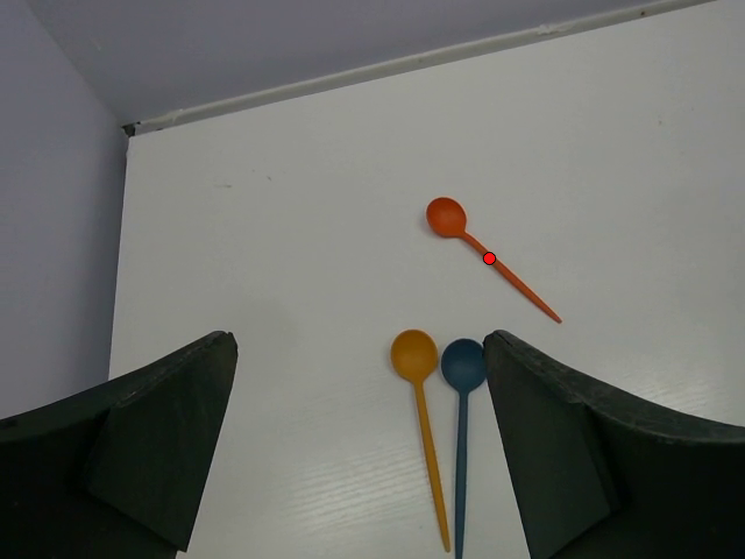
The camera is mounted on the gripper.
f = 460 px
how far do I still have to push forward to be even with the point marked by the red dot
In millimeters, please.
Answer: 225
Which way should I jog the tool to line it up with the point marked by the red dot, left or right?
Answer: right
